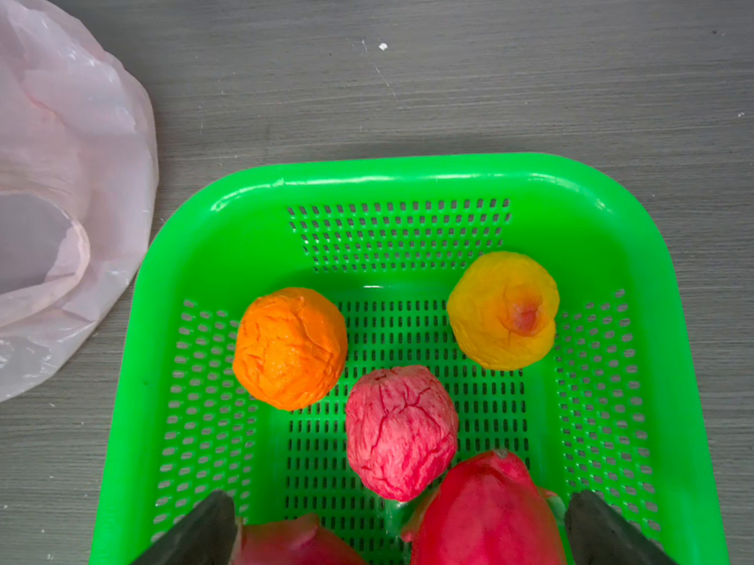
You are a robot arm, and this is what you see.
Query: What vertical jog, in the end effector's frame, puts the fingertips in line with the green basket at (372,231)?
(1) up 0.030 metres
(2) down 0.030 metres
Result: 1
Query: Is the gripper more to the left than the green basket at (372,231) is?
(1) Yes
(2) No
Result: 2
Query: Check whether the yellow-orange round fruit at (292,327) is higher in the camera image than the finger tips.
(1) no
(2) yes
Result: 2
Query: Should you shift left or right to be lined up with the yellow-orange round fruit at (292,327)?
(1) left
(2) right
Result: 1
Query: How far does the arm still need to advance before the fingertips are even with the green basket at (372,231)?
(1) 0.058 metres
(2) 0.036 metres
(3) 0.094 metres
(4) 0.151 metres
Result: 4
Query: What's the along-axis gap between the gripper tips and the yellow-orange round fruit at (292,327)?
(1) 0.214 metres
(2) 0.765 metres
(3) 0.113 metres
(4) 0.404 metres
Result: 3
